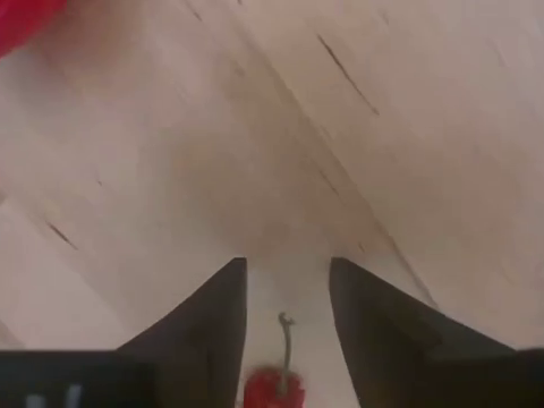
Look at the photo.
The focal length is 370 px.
The planar move that aligns the end effector with the small cherry at 274,389 is 0.2 inches left and 1.9 inches down.
The depth of the small cherry at 274,389 is 5.0 inches.
